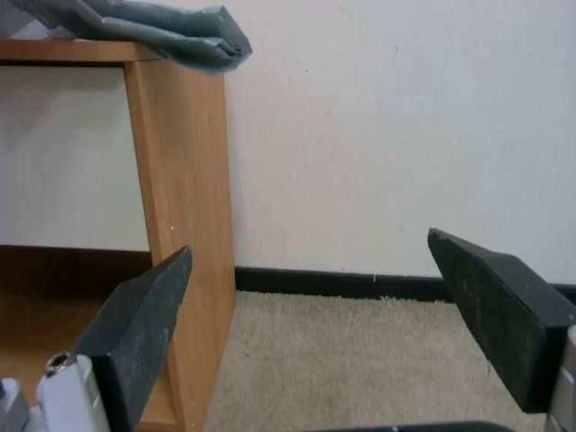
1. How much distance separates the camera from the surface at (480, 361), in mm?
From the viewpoint of this photo, the surface at (480, 361) is 648 millimetres away.
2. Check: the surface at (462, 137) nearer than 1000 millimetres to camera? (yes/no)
Yes.
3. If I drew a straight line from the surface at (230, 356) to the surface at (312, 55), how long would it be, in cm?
In the real scene, the surface at (230, 356) and the surface at (312, 55) are separated by 51.5 centimetres, point to point.
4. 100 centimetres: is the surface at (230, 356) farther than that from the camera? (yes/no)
No.
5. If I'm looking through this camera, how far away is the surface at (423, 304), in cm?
The surface at (423, 304) appears at a camera distance of 79.0 centimetres.
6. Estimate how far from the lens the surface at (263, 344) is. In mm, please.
The range from the camera to the surface at (263, 344) is 671 millimetres.
